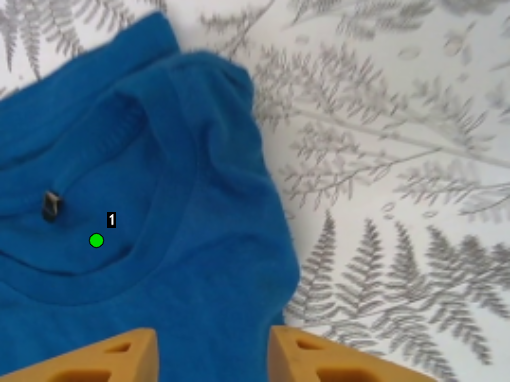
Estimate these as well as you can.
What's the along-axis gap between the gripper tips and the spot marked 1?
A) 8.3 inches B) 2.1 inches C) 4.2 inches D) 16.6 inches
C
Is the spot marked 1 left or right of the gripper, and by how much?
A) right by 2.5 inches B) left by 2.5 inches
B
